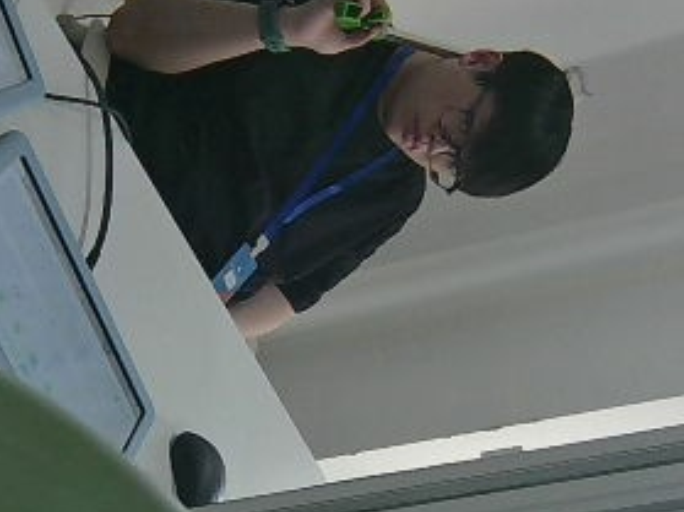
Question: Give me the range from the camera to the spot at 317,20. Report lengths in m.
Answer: 1.51

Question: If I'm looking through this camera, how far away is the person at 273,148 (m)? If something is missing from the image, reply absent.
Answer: 1.64

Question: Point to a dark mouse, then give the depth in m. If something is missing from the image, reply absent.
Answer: 194,466, 1.16 m

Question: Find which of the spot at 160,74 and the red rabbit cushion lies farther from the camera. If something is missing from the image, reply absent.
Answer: absent

